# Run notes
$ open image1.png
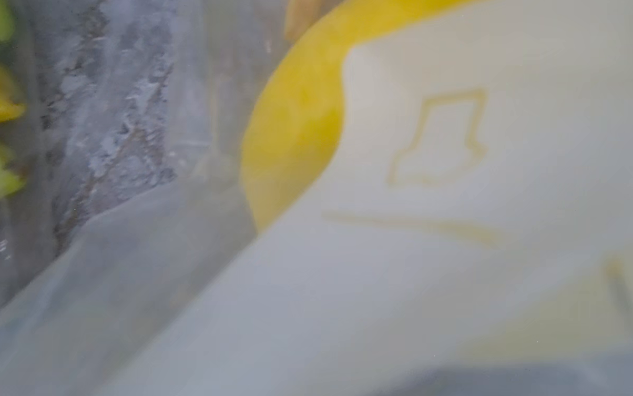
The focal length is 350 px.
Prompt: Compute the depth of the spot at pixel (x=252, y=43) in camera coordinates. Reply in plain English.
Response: That's 13.2 cm.

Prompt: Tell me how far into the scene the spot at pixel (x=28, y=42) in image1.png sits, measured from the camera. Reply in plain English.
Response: Close to 15.1 cm.

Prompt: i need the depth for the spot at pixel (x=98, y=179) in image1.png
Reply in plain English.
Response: It's about 14.6 cm away.

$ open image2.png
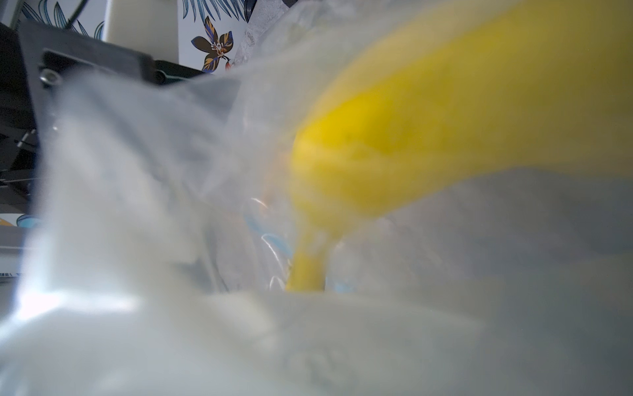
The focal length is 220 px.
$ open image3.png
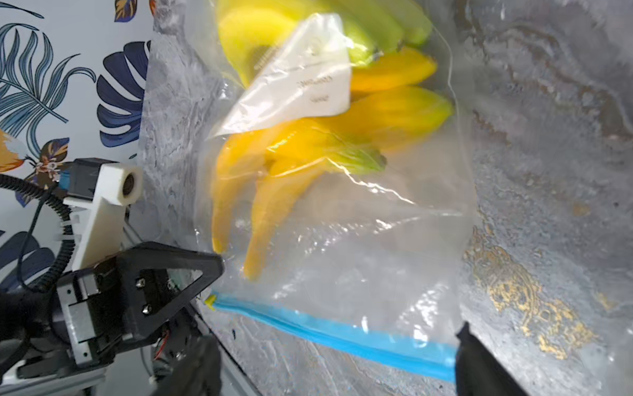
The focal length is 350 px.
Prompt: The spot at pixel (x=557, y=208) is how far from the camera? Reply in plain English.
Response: Roughly 17.0 cm.

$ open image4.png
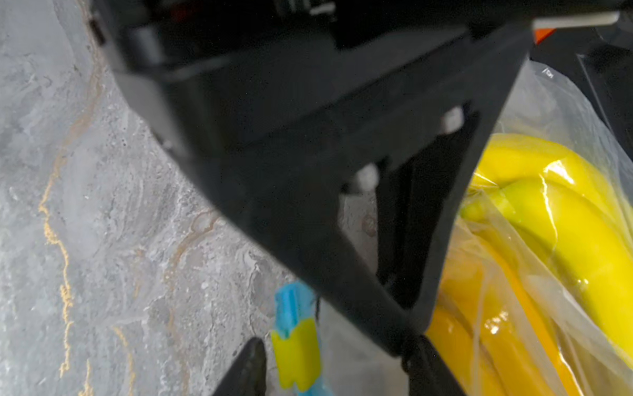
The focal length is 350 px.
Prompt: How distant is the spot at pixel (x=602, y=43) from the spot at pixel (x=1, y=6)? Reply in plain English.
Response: Roughly 44.0 cm.

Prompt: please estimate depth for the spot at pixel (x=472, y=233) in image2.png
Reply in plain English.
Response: Roughly 18.0 cm from the viewpoint.

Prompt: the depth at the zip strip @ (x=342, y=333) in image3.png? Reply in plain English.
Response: It's 27.9 cm away.

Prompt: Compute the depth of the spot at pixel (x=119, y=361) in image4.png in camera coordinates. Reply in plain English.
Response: About 18.3 cm.

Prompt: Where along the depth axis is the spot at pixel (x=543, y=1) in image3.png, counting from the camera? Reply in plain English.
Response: It's about 16.9 cm away.

